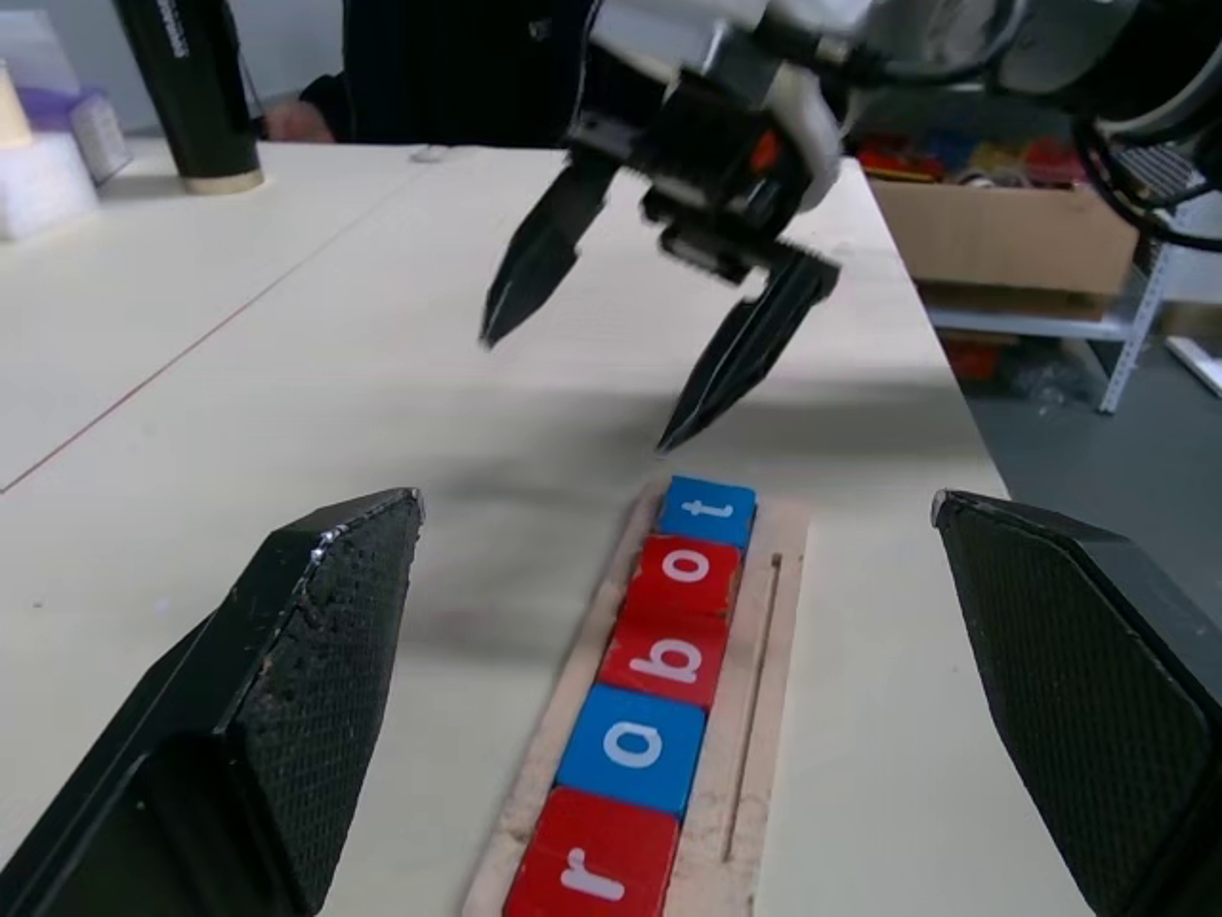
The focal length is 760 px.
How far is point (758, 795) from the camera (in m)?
0.185
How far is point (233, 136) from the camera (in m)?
0.604
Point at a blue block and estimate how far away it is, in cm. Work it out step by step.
Location: (634, 744)
Edge pixels: (574, 730), (695, 764)
Apparent size = √((695 - 574)² + (764 - 730)²) = 126 px
Physical size ≈ 3.2 cm
Distance from the camera = focal length × physical size / apparent size = 760 × 3.2 / 126 = 19.3 cm
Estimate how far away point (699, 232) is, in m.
0.255
